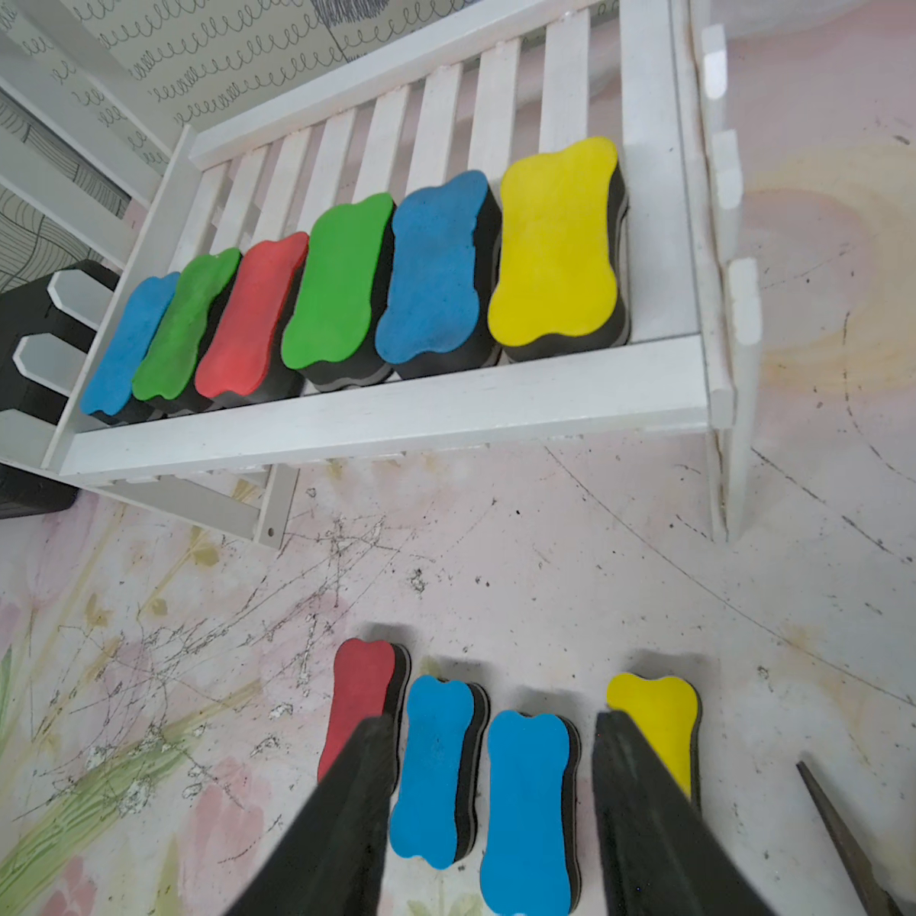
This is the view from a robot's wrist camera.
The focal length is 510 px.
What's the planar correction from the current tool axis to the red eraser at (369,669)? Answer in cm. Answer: 6.4 centimetres left, then 13.3 centimetres down
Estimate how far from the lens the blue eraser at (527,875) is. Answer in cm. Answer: 21.1 centimetres
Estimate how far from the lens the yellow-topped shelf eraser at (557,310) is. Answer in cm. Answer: 14.5 centimetres
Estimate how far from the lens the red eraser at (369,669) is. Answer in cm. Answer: 27.4 centimetres
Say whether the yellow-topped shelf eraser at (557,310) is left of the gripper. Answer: no
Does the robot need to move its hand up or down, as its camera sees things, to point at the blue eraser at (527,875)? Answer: down
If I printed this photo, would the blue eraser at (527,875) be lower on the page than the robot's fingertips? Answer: yes
